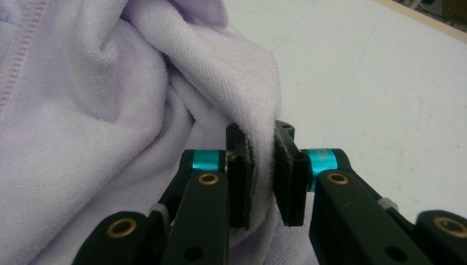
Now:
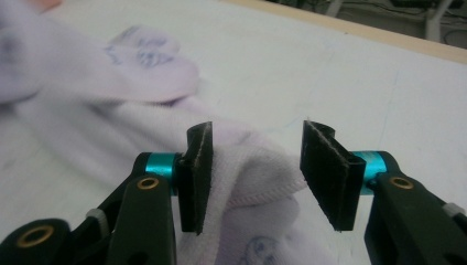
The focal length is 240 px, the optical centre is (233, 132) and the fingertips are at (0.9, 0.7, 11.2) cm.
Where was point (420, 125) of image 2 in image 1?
[388, 72]
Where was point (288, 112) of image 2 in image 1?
[266, 42]
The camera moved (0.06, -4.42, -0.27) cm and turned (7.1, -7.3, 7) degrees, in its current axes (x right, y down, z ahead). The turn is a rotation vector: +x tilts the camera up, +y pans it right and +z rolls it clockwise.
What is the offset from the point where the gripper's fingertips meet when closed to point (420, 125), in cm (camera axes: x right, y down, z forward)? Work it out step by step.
In image 1: (388, 72)
Lens distortion: small
Corrected for the turn = (388, 72) rotated by (-7.1, 7.3, -7) degrees = (422, 77)
Parallax in y = 77 - 125 = -48 px
Pixels from centre = 77 - 132 = -55 px
Depth = (focal length * move down - pixels from centre * move ahead) / parallax = (240 * (-4.42) - (-55) * (-0.27)) / (-48) = (-1060.8 - 14.85) / (-48) = -1075.65 / (-48) = 22.4 cm
Right of the camera = (x - centre x) * depth / focal length = (420 - 233) * 22.4 / 240 = 17.5 cm
Down from the camera = (y - centre y) * depth / focal length = (125 - 132) * 22.4 / 240 = -0.7 cm
Offset = (right, down, depth) - fingertips = (17.5, -0.7, 22.4) - (0.9, 0.7, 11.2) = (16.6, -1.4, 11.2) cm
Between the fingers? no
